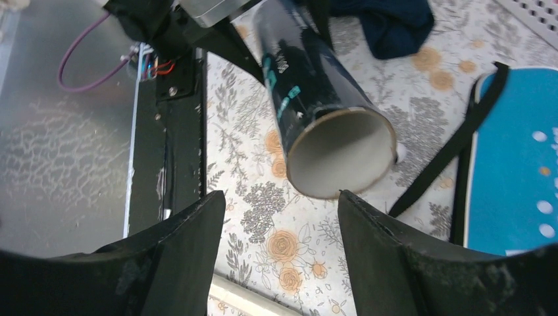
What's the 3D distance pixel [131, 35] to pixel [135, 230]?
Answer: 29 centimeters
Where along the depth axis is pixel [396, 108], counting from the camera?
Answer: 39 centimeters
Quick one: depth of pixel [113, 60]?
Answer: 54 centimeters
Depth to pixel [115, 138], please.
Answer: 49 centimeters
